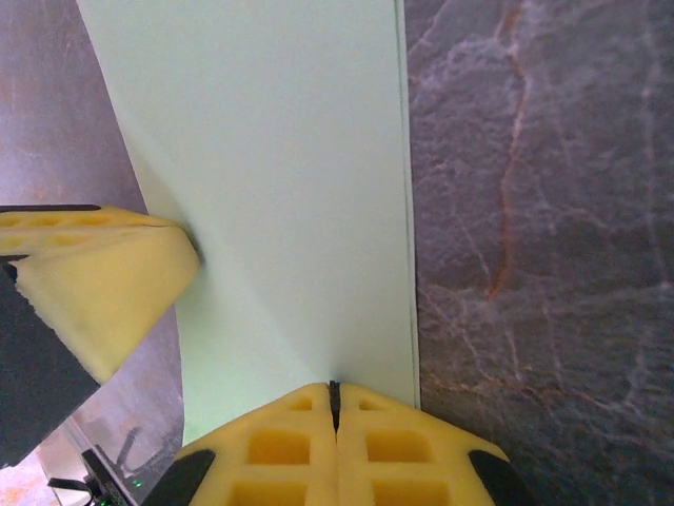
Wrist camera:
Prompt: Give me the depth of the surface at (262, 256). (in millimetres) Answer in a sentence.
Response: The depth is 96 mm.

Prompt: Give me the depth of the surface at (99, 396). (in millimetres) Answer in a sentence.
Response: The depth is 315 mm.

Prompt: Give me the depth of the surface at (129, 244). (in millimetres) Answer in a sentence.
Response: The depth is 102 mm.

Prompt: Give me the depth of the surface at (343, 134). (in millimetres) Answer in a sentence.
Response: The depth is 68 mm.

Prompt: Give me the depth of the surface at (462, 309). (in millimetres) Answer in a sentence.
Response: The depth is 64 mm.

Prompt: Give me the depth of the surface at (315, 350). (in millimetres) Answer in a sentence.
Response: The depth is 94 mm.

